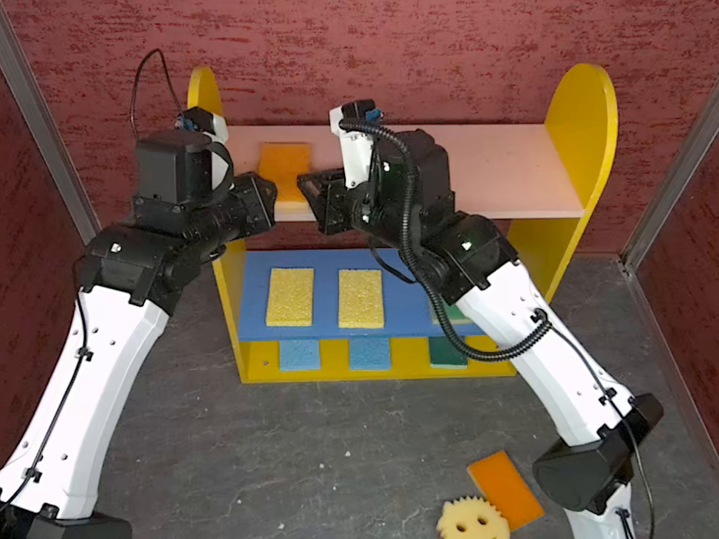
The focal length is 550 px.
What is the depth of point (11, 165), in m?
0.96
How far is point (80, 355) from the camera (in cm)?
44.5
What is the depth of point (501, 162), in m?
0.80
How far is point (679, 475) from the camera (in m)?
0.92
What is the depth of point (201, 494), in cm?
89.0
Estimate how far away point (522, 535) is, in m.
0.85
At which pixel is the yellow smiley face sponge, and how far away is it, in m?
(471, 532), 0.824 m
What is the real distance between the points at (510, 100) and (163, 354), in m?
0.79
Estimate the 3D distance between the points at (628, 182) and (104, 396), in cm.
108.2
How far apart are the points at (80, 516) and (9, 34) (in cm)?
82.4
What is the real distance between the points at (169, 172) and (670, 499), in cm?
90.5
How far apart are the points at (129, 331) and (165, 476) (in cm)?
53.8
